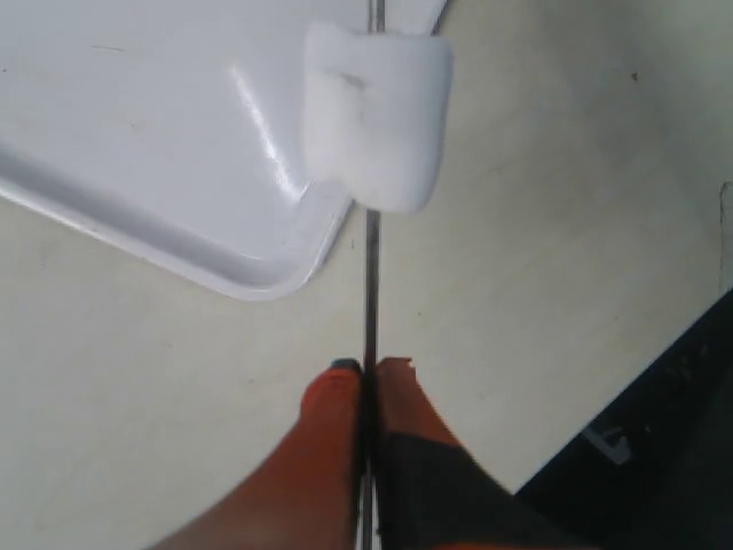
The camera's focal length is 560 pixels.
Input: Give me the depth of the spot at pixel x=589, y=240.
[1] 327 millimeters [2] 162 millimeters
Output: [1]
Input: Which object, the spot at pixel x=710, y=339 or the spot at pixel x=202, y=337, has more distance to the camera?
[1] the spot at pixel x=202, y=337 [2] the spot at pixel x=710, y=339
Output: [2]
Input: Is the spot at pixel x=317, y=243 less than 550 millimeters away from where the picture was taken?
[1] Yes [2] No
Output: [1]
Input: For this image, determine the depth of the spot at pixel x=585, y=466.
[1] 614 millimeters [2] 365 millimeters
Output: [2]
